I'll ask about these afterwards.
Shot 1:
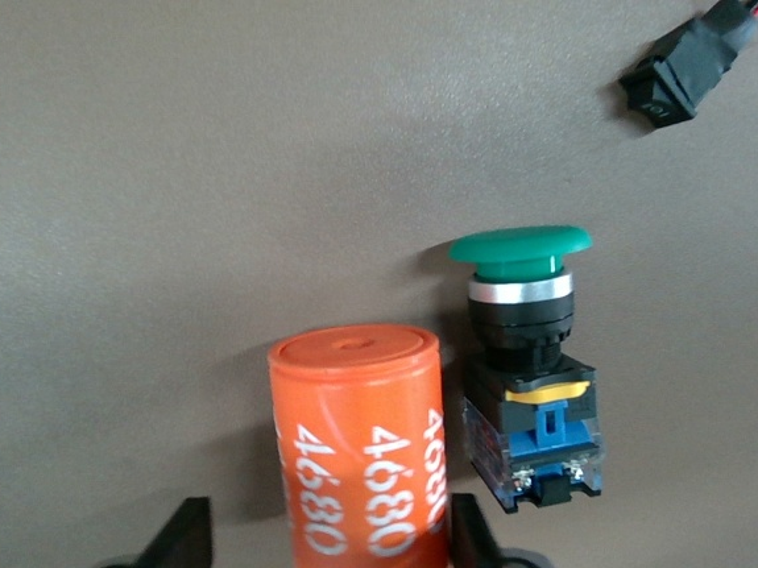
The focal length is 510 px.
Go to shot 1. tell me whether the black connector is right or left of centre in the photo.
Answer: right
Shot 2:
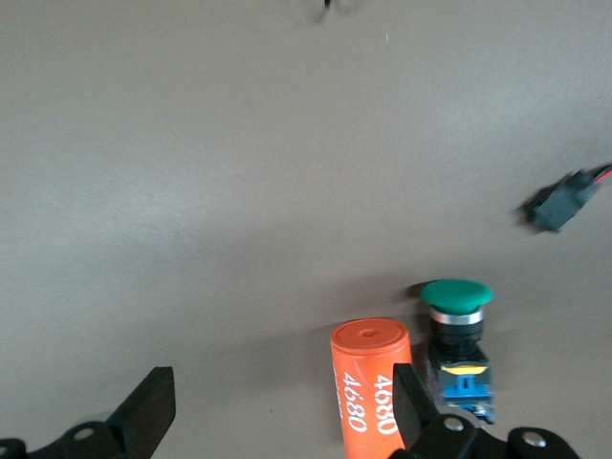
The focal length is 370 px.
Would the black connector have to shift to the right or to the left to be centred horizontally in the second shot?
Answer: left
